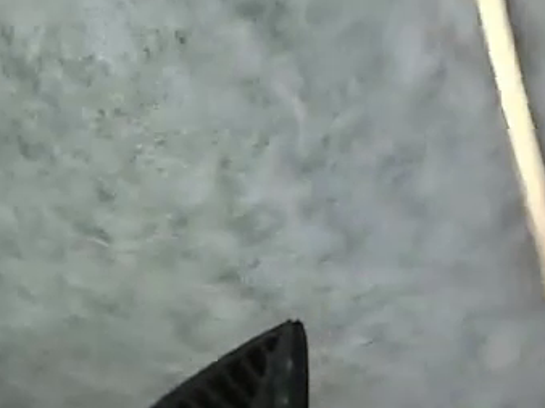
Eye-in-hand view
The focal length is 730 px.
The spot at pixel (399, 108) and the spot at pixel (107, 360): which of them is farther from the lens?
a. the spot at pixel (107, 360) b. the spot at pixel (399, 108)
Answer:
a
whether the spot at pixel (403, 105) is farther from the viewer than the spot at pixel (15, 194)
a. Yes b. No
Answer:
b
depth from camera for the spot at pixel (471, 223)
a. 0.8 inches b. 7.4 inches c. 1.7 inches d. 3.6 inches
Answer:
b
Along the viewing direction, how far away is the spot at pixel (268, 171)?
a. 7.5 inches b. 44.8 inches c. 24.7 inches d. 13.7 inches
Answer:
a
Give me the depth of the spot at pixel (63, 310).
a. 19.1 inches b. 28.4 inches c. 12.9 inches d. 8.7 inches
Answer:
d
